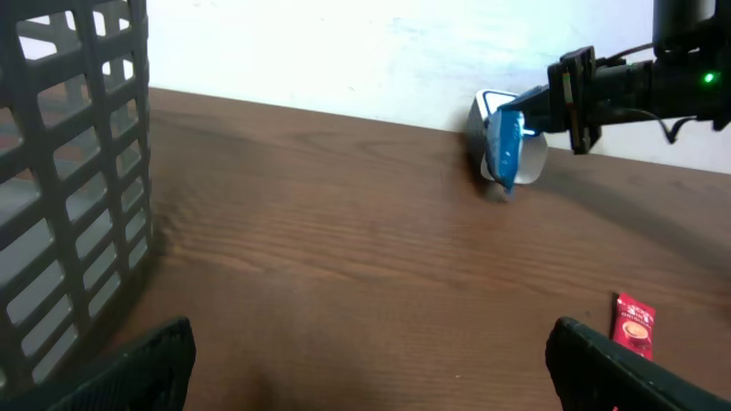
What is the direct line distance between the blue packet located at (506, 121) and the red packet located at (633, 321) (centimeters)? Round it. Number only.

23

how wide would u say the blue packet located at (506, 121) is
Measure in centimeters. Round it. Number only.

4

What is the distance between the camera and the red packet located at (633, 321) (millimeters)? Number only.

330

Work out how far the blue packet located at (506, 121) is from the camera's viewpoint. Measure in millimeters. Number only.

419

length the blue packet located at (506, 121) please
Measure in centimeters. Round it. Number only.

9

